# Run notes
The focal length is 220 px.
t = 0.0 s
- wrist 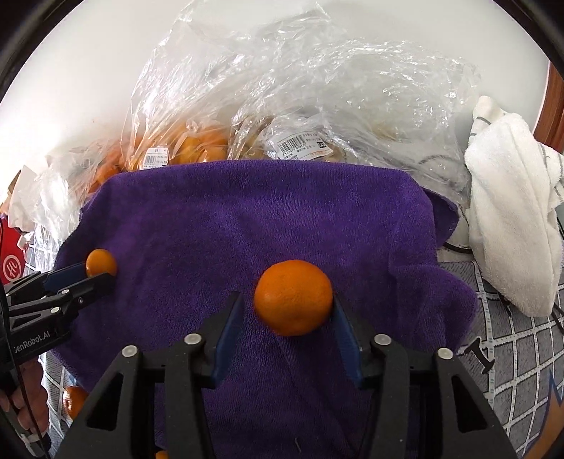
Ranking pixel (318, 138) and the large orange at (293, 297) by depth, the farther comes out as pixel (318, 138).
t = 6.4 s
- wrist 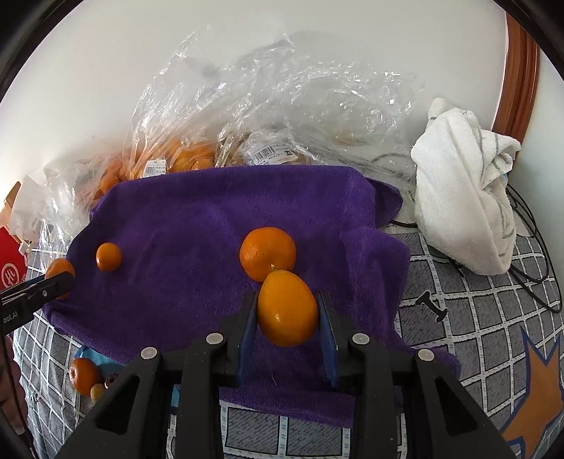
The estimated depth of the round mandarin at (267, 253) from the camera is 6.1 in.
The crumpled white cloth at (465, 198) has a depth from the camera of 5.4 in.
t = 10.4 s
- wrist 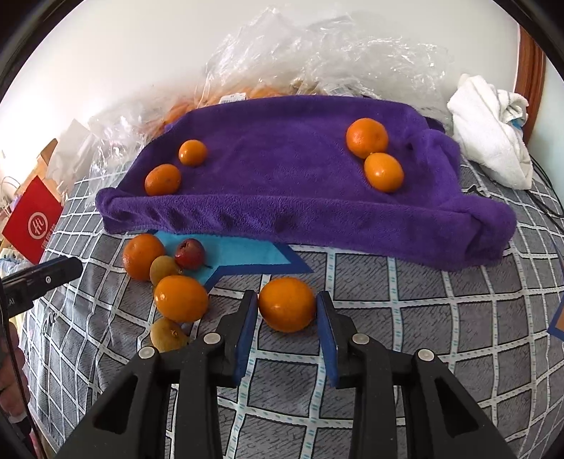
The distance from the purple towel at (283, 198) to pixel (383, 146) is 4.8 in.
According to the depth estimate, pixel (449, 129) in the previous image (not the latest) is 6.5 in from the camera.
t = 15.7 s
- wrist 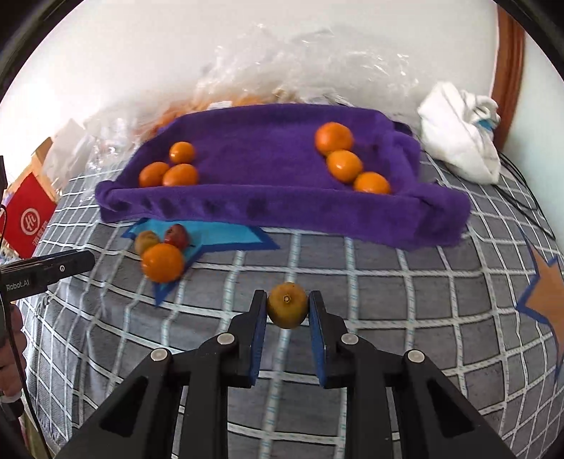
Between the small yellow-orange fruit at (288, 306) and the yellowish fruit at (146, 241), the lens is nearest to the small yellow-orange fruit.
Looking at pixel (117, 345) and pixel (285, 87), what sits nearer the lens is pixel (117, 345).
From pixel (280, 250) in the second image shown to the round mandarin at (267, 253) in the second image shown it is 0.4 in.
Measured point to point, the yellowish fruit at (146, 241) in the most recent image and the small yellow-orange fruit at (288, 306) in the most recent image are 5.4 in apart.
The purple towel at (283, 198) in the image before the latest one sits 5.4 in from the camera.
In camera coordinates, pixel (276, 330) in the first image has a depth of 4.1 in.
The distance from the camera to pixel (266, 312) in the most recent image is 4.2 in.
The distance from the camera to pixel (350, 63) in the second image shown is 8.1 in.
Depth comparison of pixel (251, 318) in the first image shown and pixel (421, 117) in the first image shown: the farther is pixel (421, 117) in the first image shown.
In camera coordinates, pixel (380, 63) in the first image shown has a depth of 5.9 in.
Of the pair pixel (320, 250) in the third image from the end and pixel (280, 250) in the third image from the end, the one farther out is pixel (320, 250) in the third image from the end.
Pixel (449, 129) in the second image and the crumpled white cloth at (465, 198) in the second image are 3.4 in apart.
